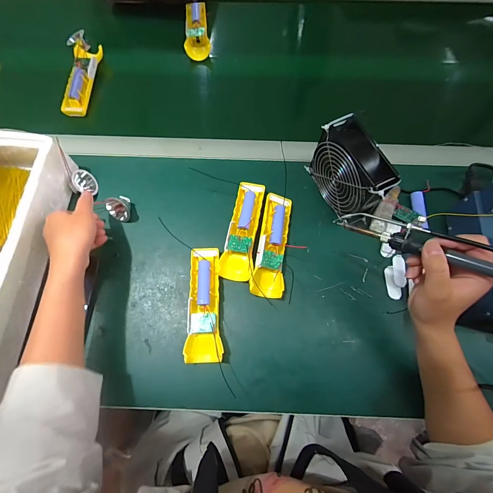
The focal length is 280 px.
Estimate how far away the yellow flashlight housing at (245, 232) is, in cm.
44.8
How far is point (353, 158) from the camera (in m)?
0.402
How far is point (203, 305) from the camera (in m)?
0.401
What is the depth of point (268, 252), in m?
0.422
